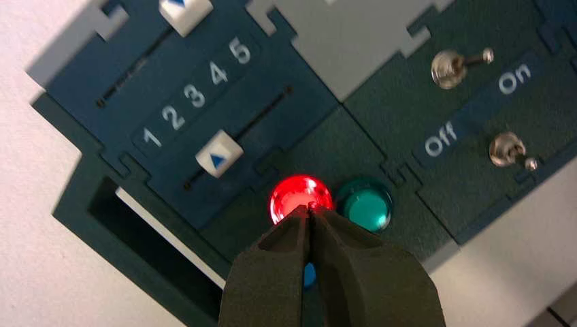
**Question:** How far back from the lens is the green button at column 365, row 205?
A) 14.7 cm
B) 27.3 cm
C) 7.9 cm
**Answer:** A

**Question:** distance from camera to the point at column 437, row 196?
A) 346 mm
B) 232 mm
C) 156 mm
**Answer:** C

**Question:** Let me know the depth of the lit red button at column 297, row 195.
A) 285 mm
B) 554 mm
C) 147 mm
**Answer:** C

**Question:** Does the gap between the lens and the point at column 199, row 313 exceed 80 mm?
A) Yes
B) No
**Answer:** A

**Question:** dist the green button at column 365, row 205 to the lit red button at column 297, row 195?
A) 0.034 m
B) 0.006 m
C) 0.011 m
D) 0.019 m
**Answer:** A

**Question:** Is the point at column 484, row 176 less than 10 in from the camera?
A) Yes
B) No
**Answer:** A

